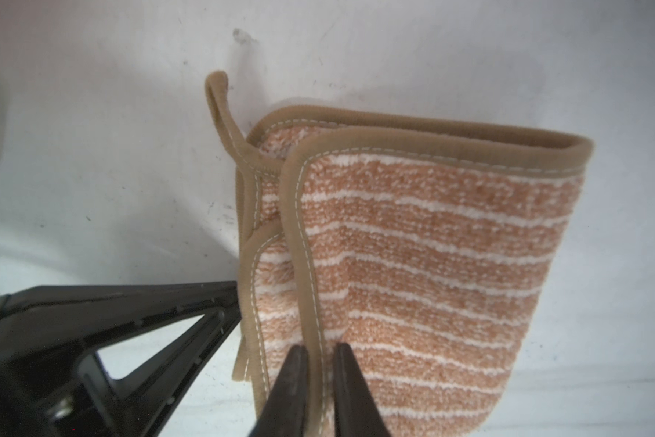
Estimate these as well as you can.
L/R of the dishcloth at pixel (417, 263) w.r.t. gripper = right
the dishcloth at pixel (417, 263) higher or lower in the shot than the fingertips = higher
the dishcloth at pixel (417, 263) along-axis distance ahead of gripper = 1.3 centimetres
